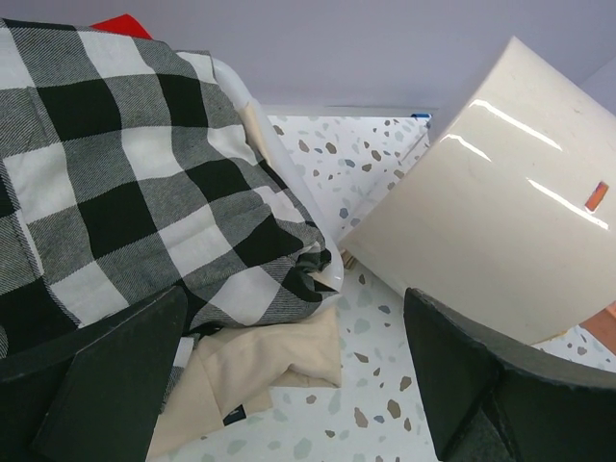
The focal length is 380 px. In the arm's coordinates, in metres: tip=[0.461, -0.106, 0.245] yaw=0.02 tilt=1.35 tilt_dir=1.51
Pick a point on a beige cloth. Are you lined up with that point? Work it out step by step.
Beige cloth: at (234, 365)
Spot straight below the gripper: (244, 345)
Offset right in the picture: about -0.005 m
Offset up in the picture: about -0.012 m
Picture right, in the arm's axes = (cos(yaw), sin(yaw)) = (cos(0.02), sin(0.02)) = (1.000, 0.020)
Picture up, in the arm's axes = (-sin(yaw), cos(yaw)) = (-0.020, 1.000)
Move = offset right * picture right + offset up * picture up = -0.005 * (1.000, 0.020) + (-0.012) * (-0.020, 1.000) = (-0.005, -0.012) m
New position = tip + move = (0.461, -0.106) + (-0.005, -0.012) = (0.456, -0.118) m
Length of the move = sqrt((-0.005)^2 + (-0.012)^2) = 0.013 m
Lined up (within 0.02 m)? 0.013 < 0.02, so yes
